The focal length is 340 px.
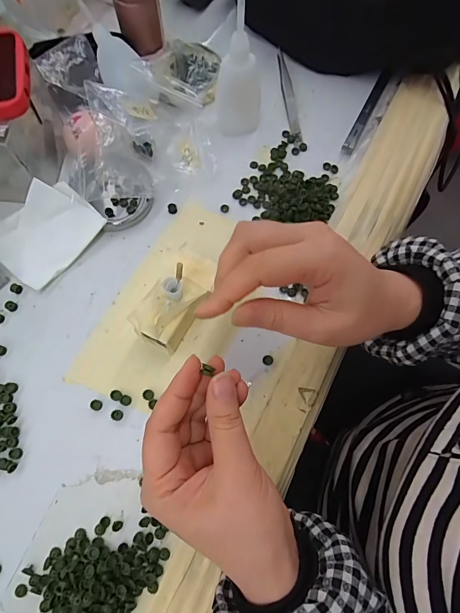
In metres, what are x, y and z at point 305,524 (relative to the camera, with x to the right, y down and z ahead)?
(0.051, 0.147, 0.211)

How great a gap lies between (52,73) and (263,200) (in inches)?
9.23

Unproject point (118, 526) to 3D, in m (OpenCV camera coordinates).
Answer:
(-0.084, 0.166, 0.236)

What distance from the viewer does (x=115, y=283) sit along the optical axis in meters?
0.32

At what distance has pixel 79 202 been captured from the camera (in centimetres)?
32.4

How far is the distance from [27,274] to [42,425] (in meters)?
0.13

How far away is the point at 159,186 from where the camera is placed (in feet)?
1.14

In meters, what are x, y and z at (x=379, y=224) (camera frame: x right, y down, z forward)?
(0.141, -0.074, 0.334)

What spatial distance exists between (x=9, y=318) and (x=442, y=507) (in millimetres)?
349

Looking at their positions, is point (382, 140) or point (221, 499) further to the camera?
point (382, 140)

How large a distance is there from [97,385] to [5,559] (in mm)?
140

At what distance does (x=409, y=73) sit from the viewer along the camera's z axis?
41.5cm

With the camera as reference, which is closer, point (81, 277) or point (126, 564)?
point (126, 564)

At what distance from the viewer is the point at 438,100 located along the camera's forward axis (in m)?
0.40

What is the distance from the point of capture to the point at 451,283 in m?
0.23

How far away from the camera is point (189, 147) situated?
369 mm

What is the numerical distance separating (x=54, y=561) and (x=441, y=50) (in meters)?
0.60

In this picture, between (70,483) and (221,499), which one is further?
(70,483)

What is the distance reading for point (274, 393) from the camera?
10.97 inches

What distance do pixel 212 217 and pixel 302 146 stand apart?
12.3 cm

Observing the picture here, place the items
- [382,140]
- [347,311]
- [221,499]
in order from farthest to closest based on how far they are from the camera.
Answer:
[382,140] → [347,311] → [221,499]

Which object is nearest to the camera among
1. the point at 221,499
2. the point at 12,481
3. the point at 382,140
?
the point at 221,499

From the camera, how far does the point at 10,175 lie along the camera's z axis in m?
0.32
